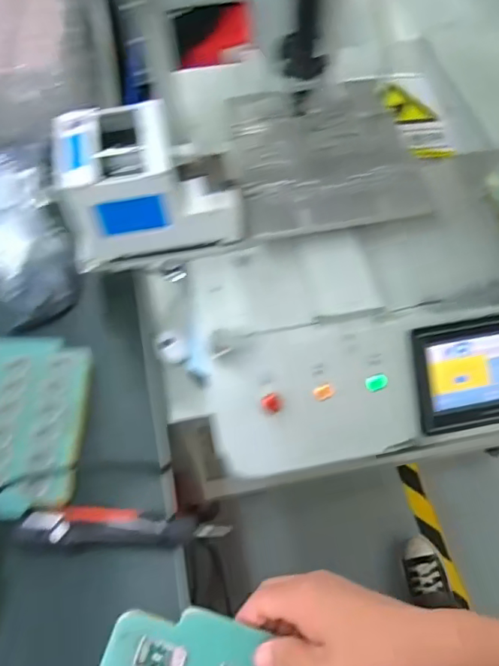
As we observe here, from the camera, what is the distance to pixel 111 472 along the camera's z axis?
691 millimetres

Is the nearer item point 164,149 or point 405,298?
point 164,149

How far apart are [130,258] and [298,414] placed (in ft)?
1.012

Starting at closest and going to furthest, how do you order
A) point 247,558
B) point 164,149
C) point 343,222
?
point 164,149 → point 343,222 → point 247,558

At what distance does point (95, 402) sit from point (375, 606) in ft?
1.613

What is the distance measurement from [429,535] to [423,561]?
0.077 meters

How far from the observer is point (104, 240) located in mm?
676

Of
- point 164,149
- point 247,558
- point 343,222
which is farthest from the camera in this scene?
point 247,558

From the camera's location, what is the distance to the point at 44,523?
59.2 centimetres

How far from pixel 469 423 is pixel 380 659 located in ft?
1.484

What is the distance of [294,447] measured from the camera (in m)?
0.655

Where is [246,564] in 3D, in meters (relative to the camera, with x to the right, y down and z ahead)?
(-0.006, 0.551, 1.247)

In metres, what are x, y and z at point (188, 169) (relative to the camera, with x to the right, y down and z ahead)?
(-0.080, -0.214, 0.683)

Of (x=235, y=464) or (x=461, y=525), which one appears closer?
(x=235, y=464)

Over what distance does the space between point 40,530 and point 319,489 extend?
0.841m

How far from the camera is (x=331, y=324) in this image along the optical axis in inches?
26.50

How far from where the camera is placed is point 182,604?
1.949 ft

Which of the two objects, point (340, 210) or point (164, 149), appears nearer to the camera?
point (164, 149)

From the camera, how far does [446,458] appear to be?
135.0 centimetres

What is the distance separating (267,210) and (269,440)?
0.306m

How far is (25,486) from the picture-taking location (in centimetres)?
60.5

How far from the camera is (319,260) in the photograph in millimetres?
694

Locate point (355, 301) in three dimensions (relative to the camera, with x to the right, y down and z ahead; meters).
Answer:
(0.138, -0.040, 0.678)
